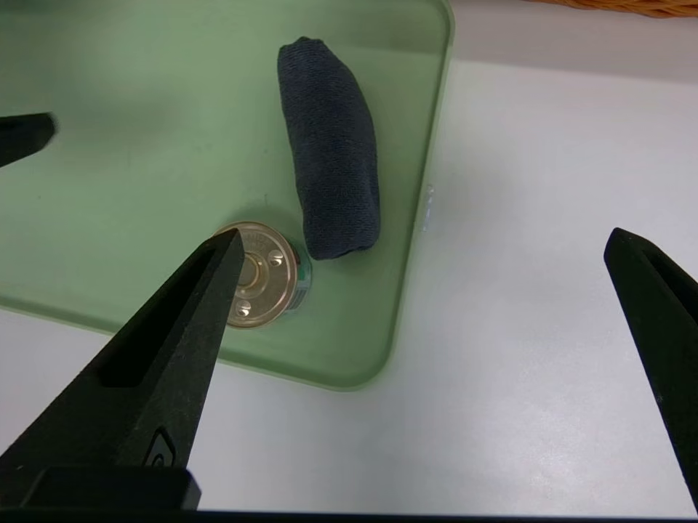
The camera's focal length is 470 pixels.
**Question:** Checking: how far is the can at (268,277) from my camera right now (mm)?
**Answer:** 290 mm.

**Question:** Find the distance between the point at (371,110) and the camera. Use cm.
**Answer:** 31.7 cm.

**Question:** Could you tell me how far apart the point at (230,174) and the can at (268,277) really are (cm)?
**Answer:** 9.1 cm.

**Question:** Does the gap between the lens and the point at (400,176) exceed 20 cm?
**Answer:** Yes.

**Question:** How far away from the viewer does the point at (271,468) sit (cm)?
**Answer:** 31.9 cm.

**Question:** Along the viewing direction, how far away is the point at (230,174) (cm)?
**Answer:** 33.7 cm.

